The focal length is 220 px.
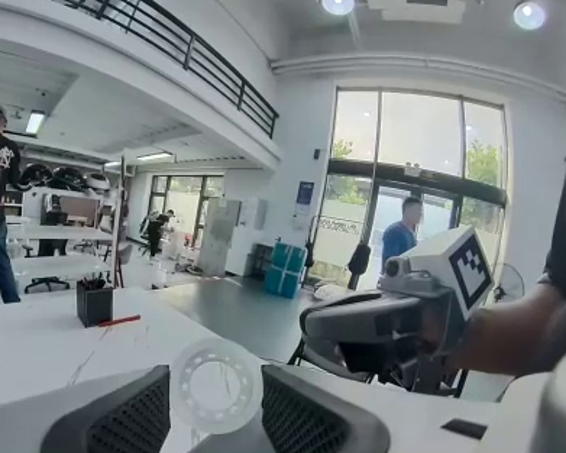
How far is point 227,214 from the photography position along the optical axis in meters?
4.807

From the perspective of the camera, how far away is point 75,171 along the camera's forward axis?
5.110 ft

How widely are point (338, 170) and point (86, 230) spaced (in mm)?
4608

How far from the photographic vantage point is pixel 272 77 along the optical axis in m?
4.857

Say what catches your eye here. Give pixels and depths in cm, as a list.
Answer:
- tape (217, 388): 37.6 cm

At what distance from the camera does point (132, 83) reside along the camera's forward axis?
174.4 cm

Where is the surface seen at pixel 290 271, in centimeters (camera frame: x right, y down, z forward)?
(13.9, 76.0, 377.4)

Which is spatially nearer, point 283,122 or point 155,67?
point 155,67

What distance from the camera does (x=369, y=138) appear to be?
182.38 inches

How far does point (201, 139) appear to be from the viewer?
4.180 meters

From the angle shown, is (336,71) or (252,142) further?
(336,71)

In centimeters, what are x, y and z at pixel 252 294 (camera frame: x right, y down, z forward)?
(-47.5, 113.3, 353.4)

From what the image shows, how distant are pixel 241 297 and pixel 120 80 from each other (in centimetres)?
323.4

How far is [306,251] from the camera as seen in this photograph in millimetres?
3827

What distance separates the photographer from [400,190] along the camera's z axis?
14.438 feet

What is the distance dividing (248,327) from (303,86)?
17.087 feet

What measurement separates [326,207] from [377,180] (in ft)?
3.771

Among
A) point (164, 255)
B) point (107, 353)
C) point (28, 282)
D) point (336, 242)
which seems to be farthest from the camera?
point (164, 255)
